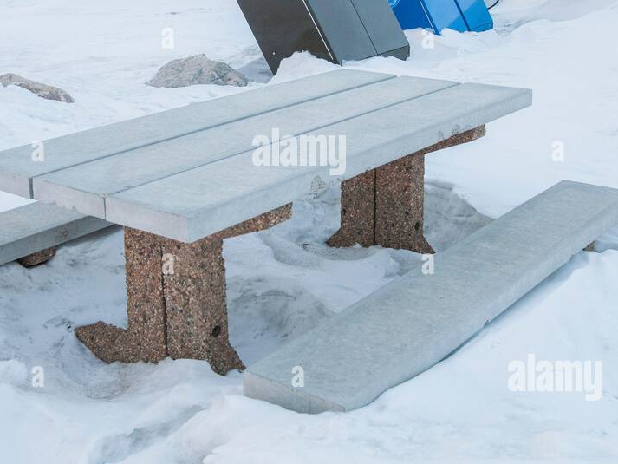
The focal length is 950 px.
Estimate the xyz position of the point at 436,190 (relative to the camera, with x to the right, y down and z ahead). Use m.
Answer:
(0.63, -0.21, 4.71)

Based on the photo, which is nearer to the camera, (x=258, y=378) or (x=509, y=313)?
(x=258, y=378)

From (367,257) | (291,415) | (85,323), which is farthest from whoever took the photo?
(367,257)

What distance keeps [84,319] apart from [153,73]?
180 inches

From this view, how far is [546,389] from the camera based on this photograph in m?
2.64

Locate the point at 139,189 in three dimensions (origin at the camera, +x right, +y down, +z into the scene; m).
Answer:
(-0.48, -0.12, 2.67)

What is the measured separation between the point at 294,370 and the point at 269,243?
1.77 m

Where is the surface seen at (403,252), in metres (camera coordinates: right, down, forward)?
(0.42, 0.09, 4.18)

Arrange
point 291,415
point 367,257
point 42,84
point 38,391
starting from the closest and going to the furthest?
point 291,415
point 38,391
point 367,257
point 42,84

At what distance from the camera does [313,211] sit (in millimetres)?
4680

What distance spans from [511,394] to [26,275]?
196 cm

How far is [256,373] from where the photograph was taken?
2.55m

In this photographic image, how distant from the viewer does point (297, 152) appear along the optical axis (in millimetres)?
3025

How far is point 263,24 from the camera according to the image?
26.1 feet

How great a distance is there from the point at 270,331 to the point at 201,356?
518mm

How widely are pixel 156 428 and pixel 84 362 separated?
71 cm

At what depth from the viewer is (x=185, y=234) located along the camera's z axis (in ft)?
7.94

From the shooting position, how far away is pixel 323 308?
3.64 meters

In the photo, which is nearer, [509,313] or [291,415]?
[291,415]

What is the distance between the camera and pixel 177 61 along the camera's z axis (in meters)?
7.31

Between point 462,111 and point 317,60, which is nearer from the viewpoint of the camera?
point 462,111

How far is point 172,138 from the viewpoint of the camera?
3275 mm

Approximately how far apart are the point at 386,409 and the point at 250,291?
1.45 m
